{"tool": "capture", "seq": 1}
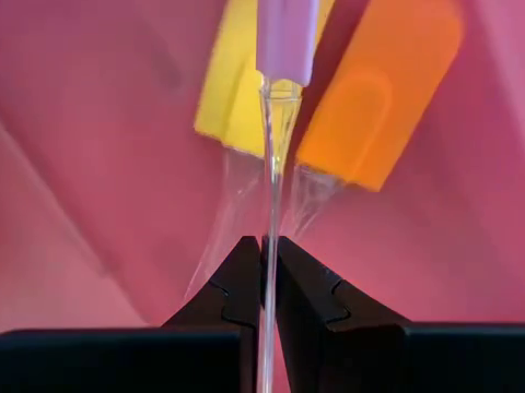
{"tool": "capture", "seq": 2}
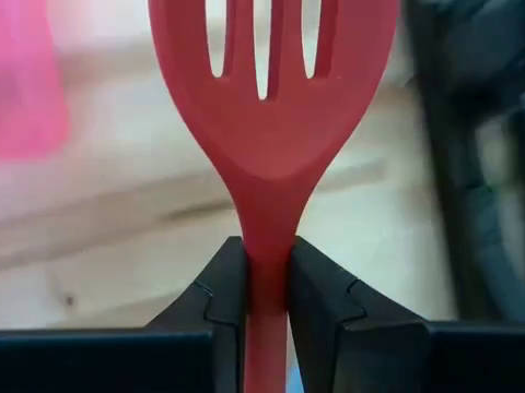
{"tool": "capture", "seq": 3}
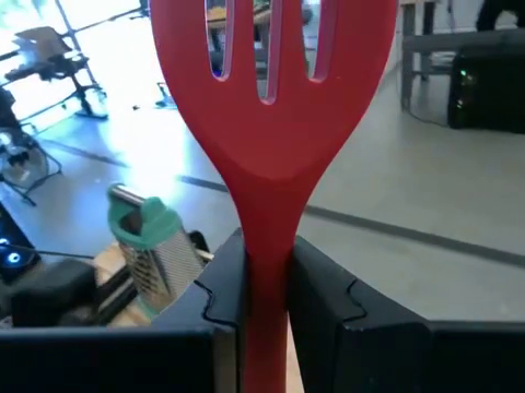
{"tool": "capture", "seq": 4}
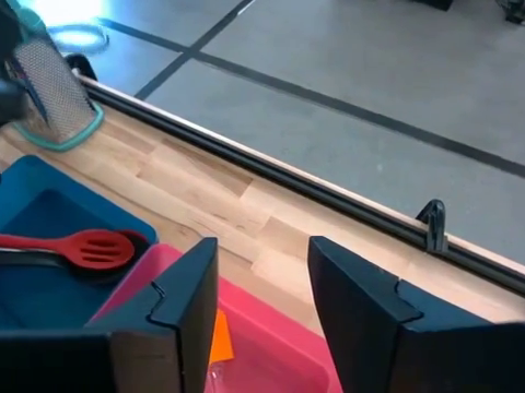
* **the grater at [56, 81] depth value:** 51.1 centimeters
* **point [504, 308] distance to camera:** 44.7 centimeters
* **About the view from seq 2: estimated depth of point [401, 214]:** 20.3 centimeters
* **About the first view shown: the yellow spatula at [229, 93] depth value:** 11.8 centimeters
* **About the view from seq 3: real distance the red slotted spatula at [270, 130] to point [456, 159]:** 256.1 centimeters
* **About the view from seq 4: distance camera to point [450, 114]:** 185.0 centimeters
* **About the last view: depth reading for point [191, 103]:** 188.2 centimeters
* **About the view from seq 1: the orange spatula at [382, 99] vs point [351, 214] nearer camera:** the orange spatula at [382, 99]
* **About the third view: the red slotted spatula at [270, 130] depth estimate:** 8.3 centimeters
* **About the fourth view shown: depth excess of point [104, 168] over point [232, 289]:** 13.7 centimeters
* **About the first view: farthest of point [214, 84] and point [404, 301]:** point [404, 301]
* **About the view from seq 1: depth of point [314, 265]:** 8.6 centimeters
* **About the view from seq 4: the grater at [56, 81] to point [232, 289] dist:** 40.6 centimeters
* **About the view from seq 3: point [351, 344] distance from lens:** 6.1 centimeters
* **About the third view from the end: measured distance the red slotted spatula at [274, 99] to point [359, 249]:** 13.7 centimeters
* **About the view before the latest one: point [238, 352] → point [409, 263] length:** 180.1 centimeters
